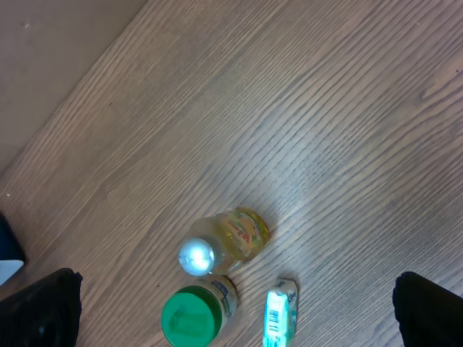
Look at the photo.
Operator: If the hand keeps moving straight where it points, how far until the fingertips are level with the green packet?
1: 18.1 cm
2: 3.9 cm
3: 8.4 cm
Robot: 1
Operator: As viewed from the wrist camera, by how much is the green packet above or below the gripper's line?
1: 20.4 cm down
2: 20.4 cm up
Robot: 1
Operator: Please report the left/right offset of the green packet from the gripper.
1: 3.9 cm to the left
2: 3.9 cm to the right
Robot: 2
